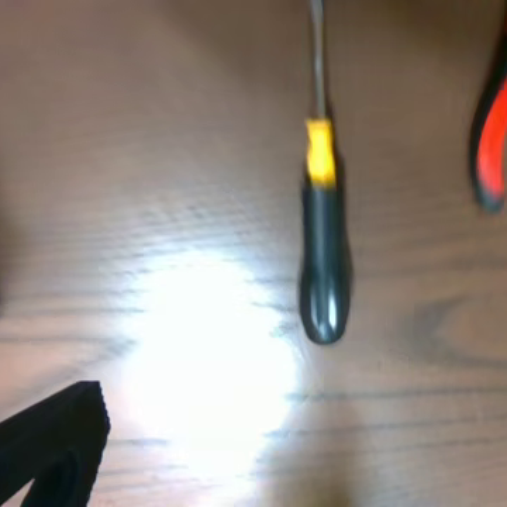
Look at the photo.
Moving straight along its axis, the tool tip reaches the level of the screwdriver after 10 cm.
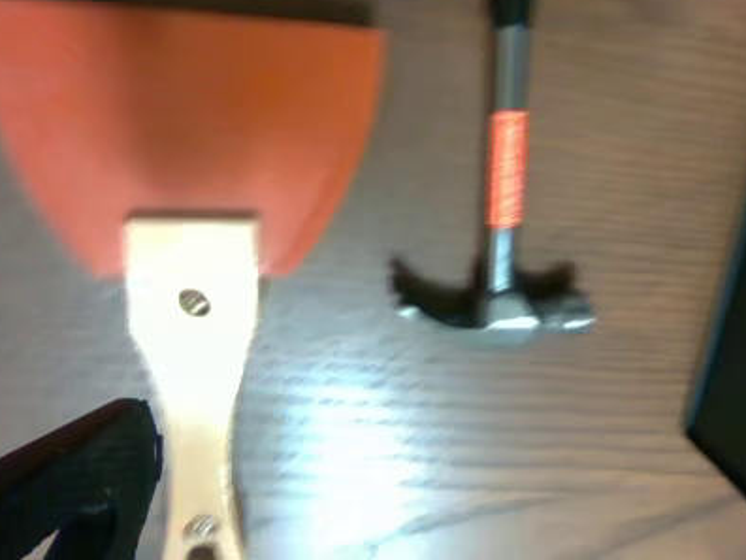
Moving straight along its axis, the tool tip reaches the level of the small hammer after 10 cm.
